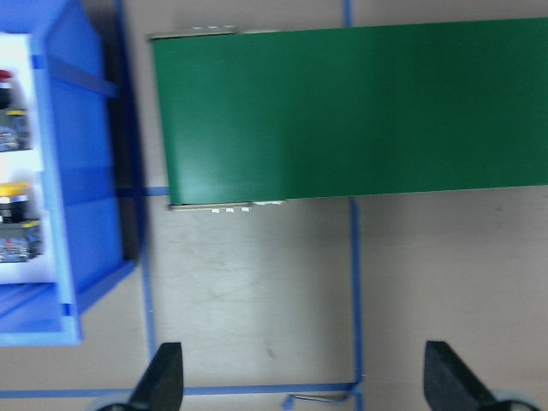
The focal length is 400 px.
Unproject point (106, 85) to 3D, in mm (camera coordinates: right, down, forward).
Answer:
(-177, -122, 405)

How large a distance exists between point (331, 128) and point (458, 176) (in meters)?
0.128

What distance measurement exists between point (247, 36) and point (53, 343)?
0.308 meters

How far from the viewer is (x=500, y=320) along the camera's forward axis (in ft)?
1.544

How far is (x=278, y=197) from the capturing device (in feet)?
1.239

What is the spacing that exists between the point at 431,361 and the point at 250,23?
38.2cm

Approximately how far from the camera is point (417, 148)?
0.375 m

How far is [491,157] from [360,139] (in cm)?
12.5

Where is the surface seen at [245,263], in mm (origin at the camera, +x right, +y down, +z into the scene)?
(-41, 66, 460)

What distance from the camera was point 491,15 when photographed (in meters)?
0.415

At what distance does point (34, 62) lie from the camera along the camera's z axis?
0.944ft

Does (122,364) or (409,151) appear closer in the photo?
(409,151)

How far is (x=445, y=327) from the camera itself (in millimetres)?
472

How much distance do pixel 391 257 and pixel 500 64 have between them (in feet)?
0.732

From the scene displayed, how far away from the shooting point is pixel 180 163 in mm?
375

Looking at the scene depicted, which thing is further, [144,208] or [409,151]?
[144,208]

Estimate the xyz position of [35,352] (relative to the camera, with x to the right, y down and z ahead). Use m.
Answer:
(-0.294, 0.176, 0.476)

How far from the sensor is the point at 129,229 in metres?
0.453

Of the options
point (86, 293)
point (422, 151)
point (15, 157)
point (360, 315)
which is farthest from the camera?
point (360, 315)

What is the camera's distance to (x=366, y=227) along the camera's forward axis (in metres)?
0.453

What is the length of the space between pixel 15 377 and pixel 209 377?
0.235 m

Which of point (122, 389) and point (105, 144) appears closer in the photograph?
point (105, 144)

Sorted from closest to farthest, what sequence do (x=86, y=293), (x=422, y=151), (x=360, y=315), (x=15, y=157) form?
1. (x=86, y=293)
2. (x=422, y=151)
3. (x=15, y=157)
4. (x=360, y=315)
